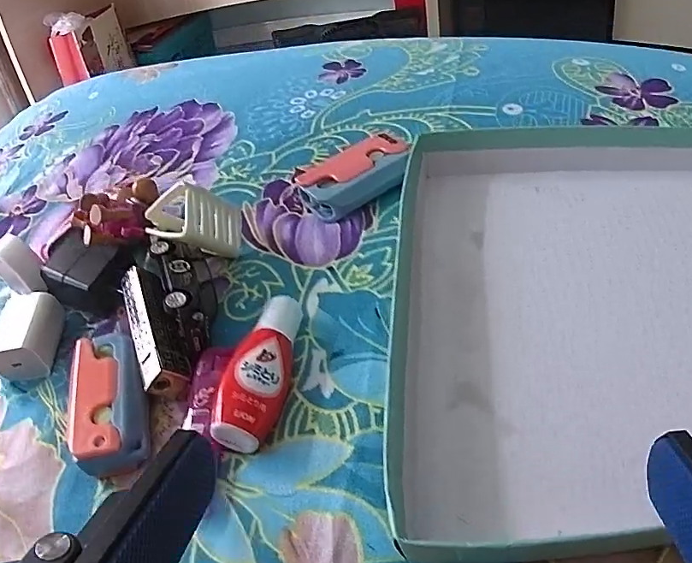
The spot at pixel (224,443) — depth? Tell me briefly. Looks like 8.1 inches.
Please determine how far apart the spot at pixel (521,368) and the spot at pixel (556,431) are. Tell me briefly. Estimated: 1.3 inches.
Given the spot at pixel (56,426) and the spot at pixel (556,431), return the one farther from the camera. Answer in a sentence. The more distant is the spot at pixel (56,426).
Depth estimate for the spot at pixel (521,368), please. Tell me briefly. 8.3 inches from the camera.
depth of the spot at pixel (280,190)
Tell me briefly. 13.4 inches.
